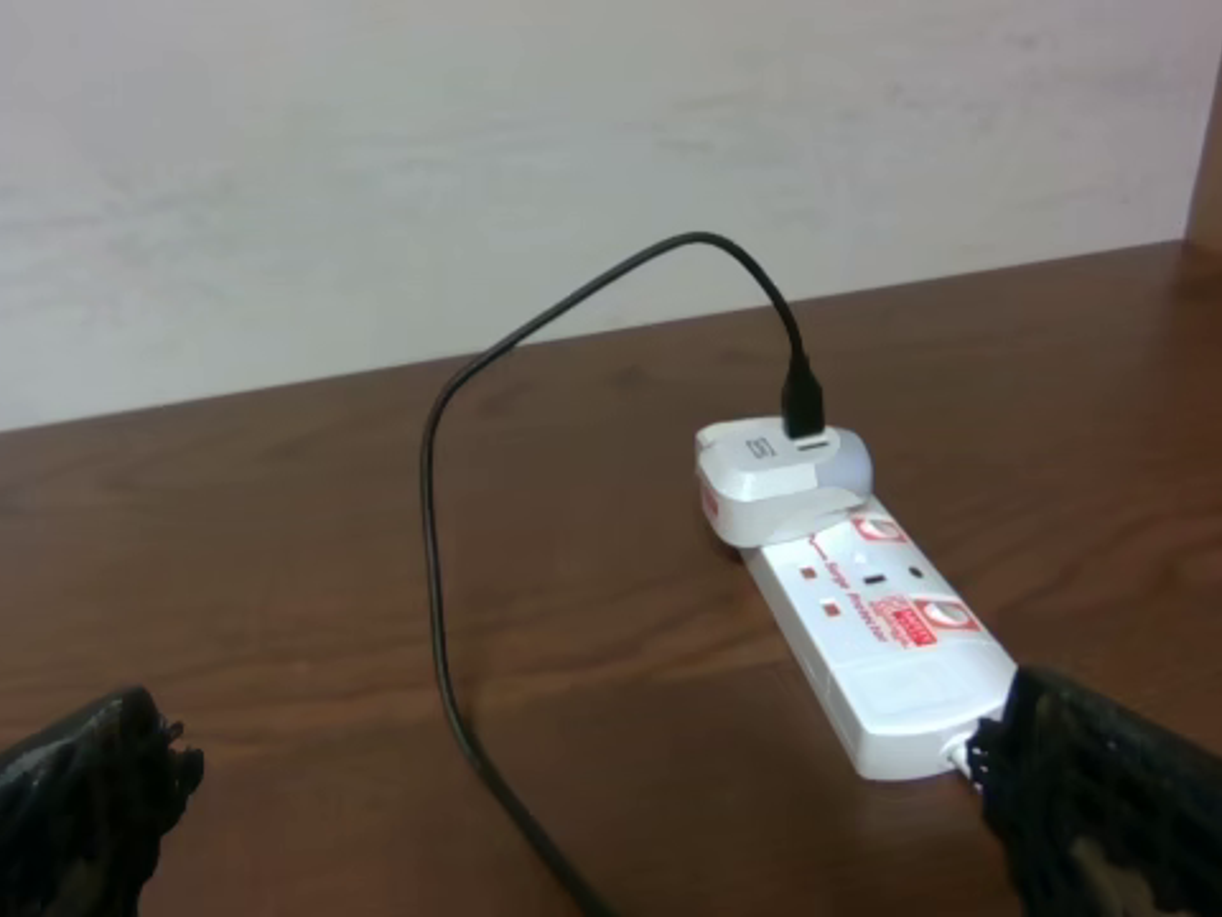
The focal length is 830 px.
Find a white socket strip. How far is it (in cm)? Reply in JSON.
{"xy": [907, 666], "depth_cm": 28.0}
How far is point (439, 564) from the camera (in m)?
0.40
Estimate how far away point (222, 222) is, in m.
0.55
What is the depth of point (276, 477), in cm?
49.2
